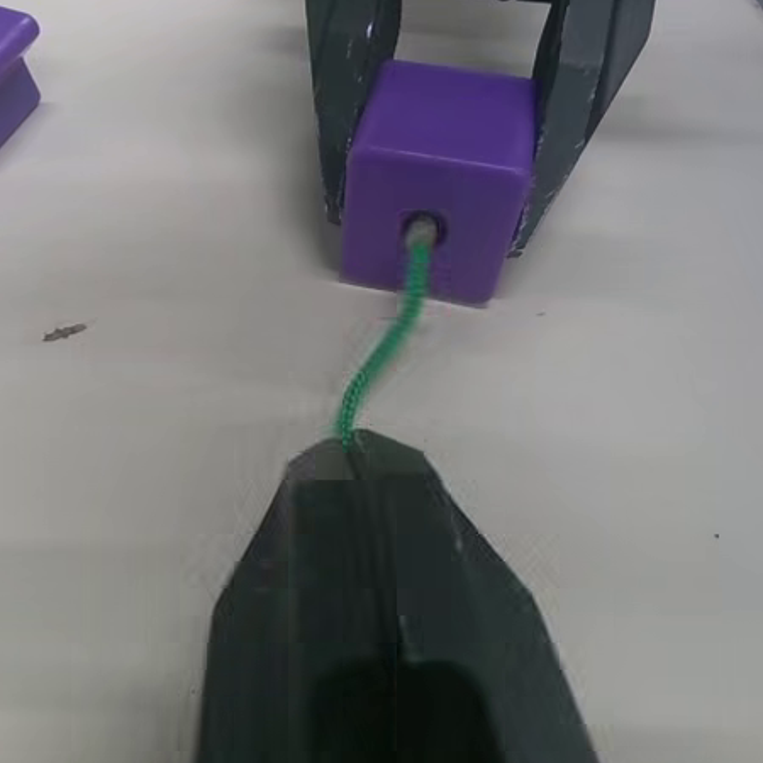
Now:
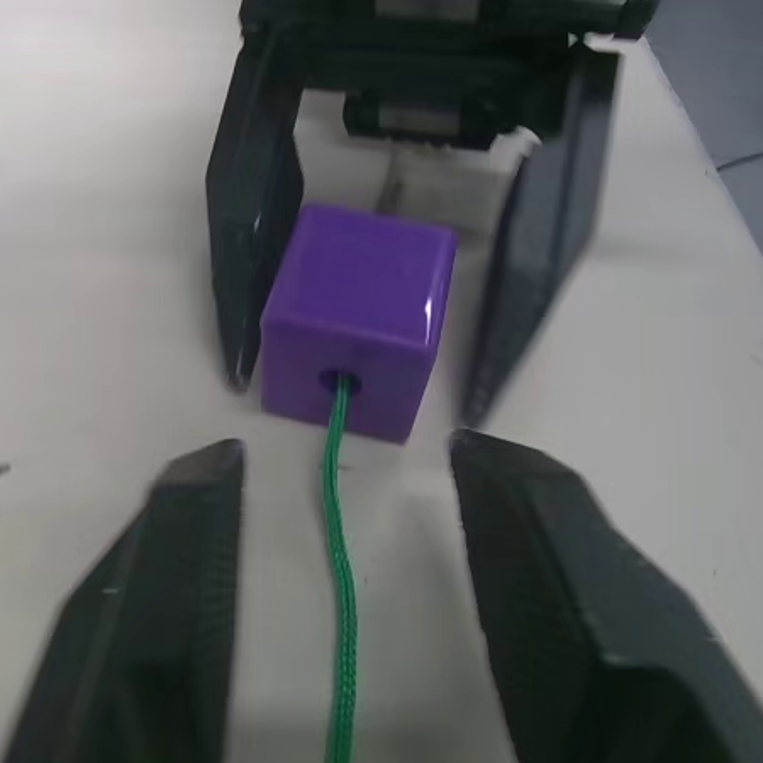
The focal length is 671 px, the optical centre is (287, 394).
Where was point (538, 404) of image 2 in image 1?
[618, 278]
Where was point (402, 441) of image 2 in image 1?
[483, 303]
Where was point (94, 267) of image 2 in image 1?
[162, 154]
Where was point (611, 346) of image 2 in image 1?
[692, 228]
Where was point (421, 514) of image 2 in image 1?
[502, 373]
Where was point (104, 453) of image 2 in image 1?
[178, 315]
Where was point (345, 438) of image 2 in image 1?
[421, 305]
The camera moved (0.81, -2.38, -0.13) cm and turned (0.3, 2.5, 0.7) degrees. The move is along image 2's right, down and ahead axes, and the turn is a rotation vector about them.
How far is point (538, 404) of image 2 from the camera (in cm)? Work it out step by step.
Match in image 1: (618, 278)
Lens distortion: small
Corrected for the turn = (618, 278) rotated by (-0.3, -2.5, -0.7) degrees = (581, 280)
Shift in y = 280 − 404 = -124 px
Pixels from centre = 280 − 394 = -114 px
Depth = (focal length × move down − pixels from centre × move ahead) / shift = (671 × (-2.38) − (-114) × (-0.13)) / (-124) = (-1596.98 − 14.82) / (-124) = -1611.8 / (-124) = 13.0 cm
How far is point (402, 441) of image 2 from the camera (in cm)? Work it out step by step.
Match in image 1: (483, 303)
Lens distortion: small
Corrected for the turn = (483, 303) rotated by (-0.3, -2.5, -0.7) degrees = (450, 305)
Shift in y = 305 − 441 = -136 px
Pixels from centre = 305 − 394 = -89 px
Depth = (focal length × move down − pixels from centre × move ahead) / shift = (671 × (-2.38) − (-89) × (-0.13)) / (-136) = (-1596.98 − 11.57) / (-136) = -1608.55 / (-136) = 11.8 cm
